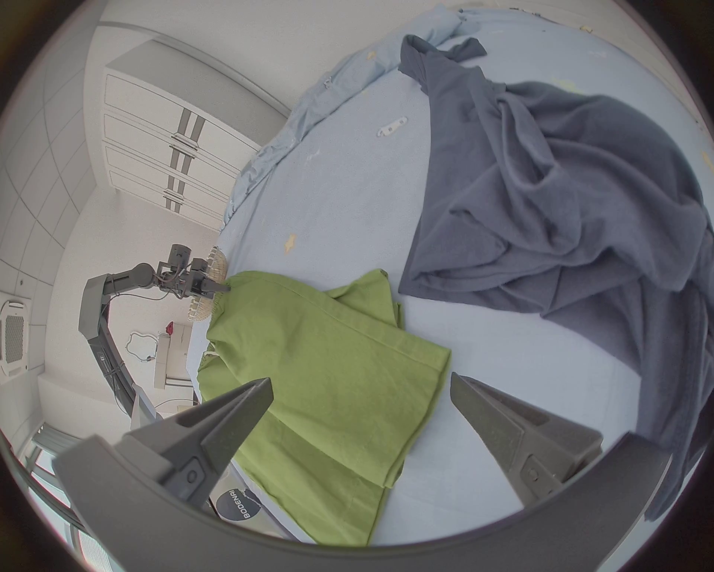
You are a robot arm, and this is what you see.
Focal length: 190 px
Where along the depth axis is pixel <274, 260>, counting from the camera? Around 13.0 inches.
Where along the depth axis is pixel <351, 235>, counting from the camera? Around 8.2 inches.
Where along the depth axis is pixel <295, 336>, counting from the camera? Around 7.8 inches.
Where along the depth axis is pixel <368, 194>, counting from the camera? Around 8.4 inches.
